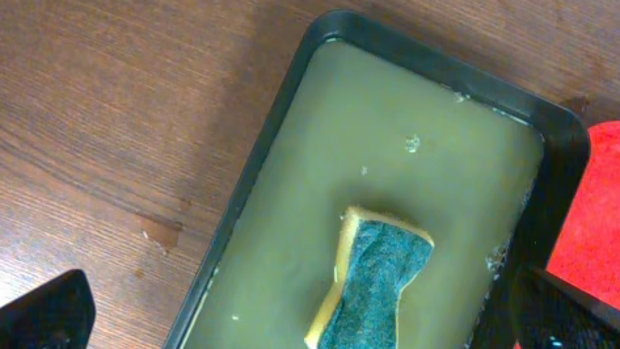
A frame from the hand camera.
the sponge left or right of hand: right
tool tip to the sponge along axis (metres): 0.130
